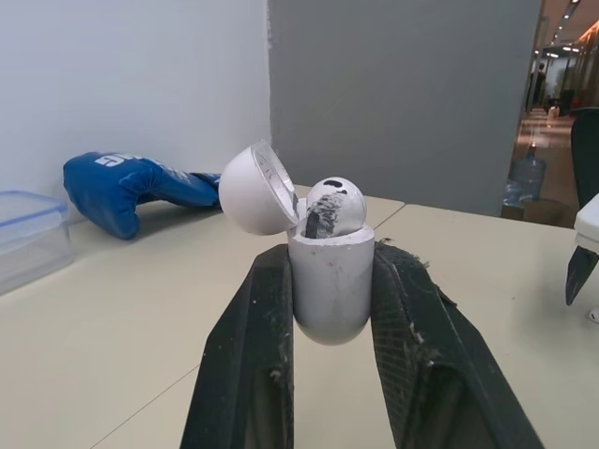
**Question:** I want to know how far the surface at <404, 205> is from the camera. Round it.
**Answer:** 0.65 meters.

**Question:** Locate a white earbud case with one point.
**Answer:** <328, 291>

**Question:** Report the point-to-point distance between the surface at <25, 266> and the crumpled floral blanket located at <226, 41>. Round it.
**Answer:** Can't see any crumpled floral blanket.

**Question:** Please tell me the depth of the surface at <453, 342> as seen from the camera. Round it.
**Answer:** 0.06 meters.

